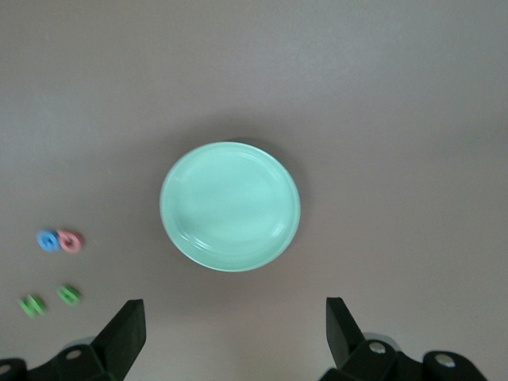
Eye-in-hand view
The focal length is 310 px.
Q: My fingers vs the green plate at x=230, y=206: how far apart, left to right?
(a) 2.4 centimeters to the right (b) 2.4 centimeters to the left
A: (b) 2.4 centimeters to the left
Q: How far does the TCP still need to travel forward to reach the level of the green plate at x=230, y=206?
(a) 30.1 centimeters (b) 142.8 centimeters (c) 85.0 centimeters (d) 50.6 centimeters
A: (a) 30.1 centimeters
